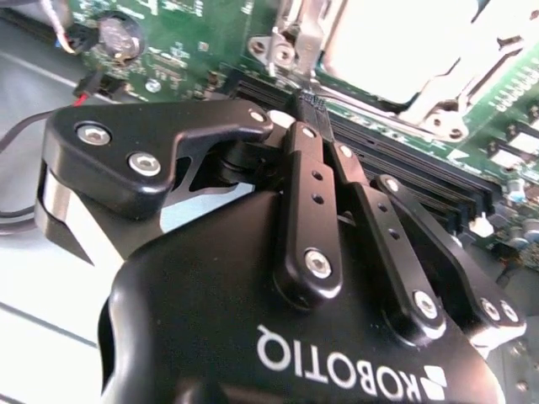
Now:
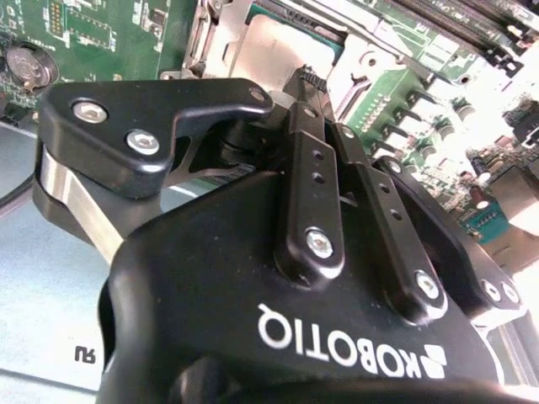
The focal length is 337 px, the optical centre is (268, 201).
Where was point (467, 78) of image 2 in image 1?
out of view
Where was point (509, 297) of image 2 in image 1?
on the gripper
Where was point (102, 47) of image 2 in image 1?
[188, 12]
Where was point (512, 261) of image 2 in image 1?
out of view
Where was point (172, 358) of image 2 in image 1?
on the gripper
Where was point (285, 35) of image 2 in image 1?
out of view
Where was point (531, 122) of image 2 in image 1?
out of view
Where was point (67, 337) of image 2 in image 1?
hidden
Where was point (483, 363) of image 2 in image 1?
on the gripper
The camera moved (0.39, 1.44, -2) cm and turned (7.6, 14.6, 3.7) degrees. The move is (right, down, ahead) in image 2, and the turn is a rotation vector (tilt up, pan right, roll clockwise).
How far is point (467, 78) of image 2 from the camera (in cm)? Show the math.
Same point in image 1: out of view, so can't triangulate
Estimated depth ≈ 15.1 cm
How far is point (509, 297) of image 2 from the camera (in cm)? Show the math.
Same point in image 1: it moves with the camera, so can't triangulate
Estimated depth ≈ 8.5 cm
